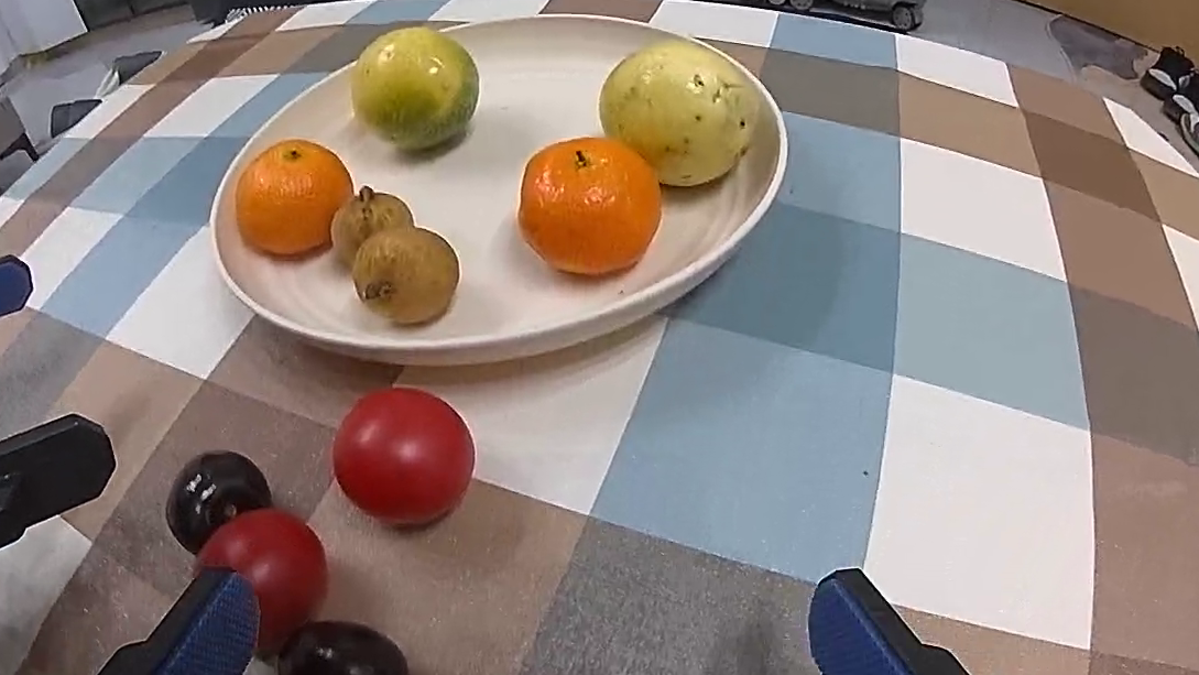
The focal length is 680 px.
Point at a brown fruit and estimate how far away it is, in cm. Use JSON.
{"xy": [369, 210], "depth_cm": 19.2}
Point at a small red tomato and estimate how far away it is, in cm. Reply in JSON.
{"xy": [405, 454], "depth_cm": 14.2}
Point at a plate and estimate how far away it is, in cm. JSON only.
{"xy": [541, 66], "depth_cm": 27.2}
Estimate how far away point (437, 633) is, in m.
0.142
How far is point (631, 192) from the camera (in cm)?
17.6
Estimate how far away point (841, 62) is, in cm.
27.1
